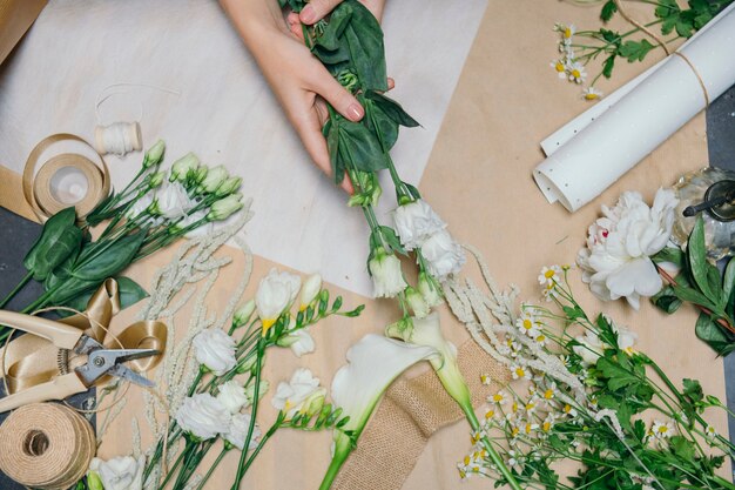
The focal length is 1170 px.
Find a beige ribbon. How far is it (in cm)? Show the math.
Position in the image: (52, 168)
Edge pixels: (22, 181), (108, 176)
Apparent size = sqrt((108 - 22)**2 + (181 - 176)**2) = 86 px
Actual size ~ 9.0 cm
Depth = focal length * actual size / apparent size = 1170 * 9.0 / 86 = 122.4 cm
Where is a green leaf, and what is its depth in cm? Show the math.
Position in the image: (110, 259)
Edge pixels: (76, 277), (145, 237)
Apparent size = sqrt((145 - 76)**2 + (277 - 237)**2) = 80 px
Actual size ~ 8.0 cm
Depth = focal length * actual size / apparent size = 1170 * 8.0 / 80 = 117.0 cm
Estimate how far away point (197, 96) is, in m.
1.260
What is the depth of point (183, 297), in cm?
121.9
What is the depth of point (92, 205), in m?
1.218
